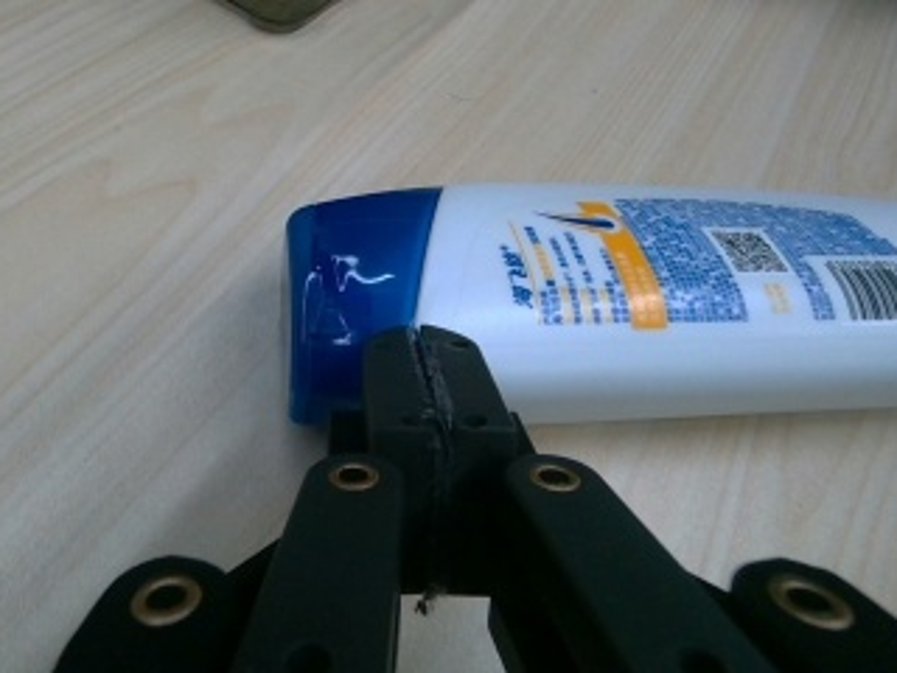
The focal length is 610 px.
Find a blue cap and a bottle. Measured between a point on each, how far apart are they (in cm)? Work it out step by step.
Blue cap: pixel (354, 236), depth ≈ 10.5 cm
Bottle: pixel (651, 301), depth ≈ 12.2 cm
Gap in the image plane ≈ 6.0 cm
Depth gap = 12.2 - 10.5 = 1.7 cm
Total distance = sqrt(gap in the image plane^2 + depth gap^2) = sqrt(6.0^2 + 1.7^2) = 6.2 cm
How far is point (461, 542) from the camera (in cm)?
7.8
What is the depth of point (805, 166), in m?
0.204
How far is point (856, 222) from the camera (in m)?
0.141
